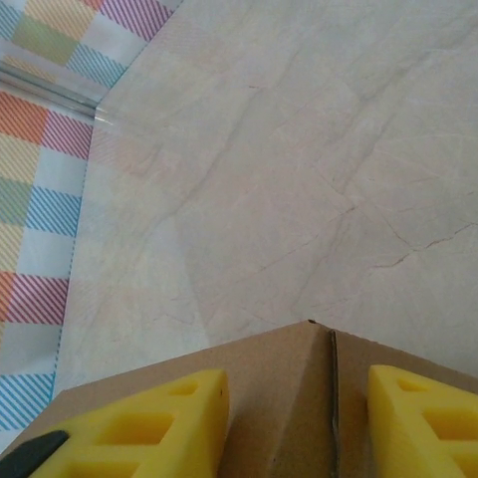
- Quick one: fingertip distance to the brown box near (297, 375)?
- Approx. 0.6 centimetres.
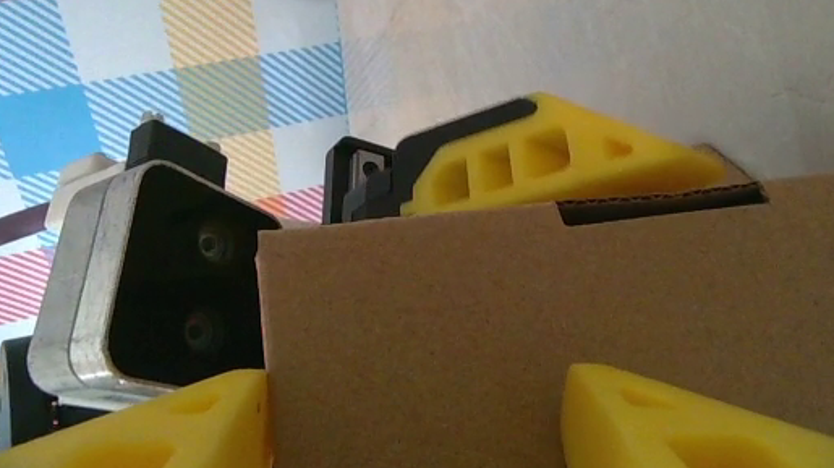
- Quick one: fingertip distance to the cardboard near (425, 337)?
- Approx. 1.0 centimetres.
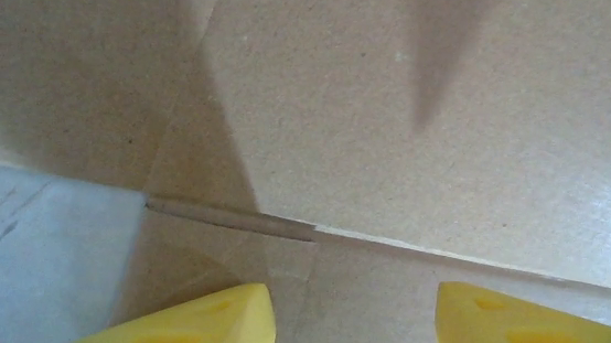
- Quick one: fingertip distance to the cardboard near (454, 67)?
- Approx. 5.5 centimetres.
